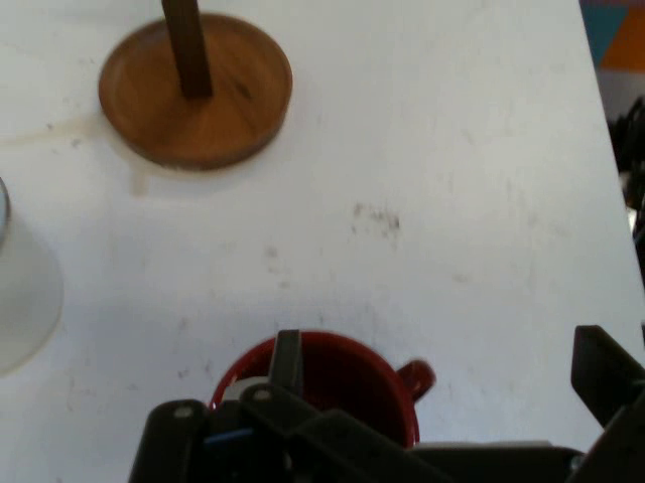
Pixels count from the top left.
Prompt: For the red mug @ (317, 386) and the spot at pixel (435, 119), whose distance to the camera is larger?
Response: The spot at pixel (435, 119).

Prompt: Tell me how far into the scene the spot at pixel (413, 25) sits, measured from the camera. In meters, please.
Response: Approximately 0.53 meters.

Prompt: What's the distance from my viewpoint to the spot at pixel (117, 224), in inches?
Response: Approximately 17 inches.

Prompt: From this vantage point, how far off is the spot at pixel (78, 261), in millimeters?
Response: Approximately 422 millimeters.

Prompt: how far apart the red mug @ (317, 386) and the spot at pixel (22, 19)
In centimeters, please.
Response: Approximately 42 centimeters.

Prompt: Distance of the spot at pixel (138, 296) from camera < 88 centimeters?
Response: Yes.

